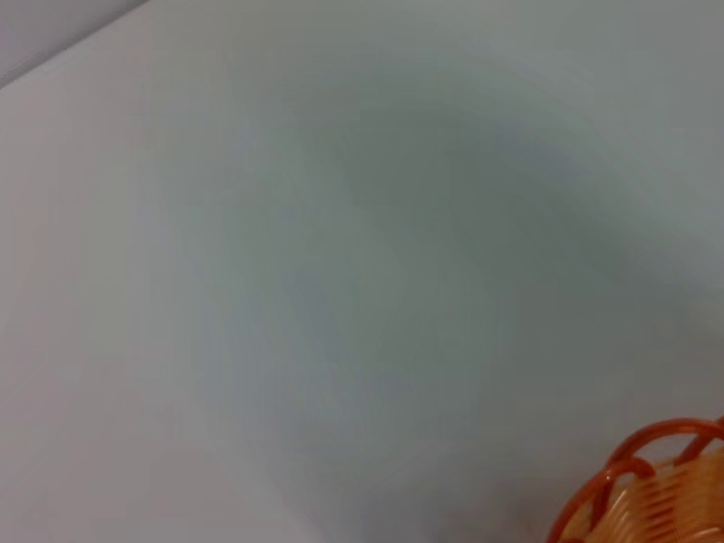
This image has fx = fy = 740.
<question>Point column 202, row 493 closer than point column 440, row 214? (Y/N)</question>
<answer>Y</answer>
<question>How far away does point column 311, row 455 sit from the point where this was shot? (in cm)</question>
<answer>22.2 cm</answer>
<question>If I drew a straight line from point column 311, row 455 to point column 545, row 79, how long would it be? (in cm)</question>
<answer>17.2 cm</answer>
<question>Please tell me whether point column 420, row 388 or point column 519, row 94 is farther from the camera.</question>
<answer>point column 519, row 94</answer>
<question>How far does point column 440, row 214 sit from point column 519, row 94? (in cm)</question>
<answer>6.5 cm</answer>
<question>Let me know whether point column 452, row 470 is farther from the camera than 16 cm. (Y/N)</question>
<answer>Y</answer>
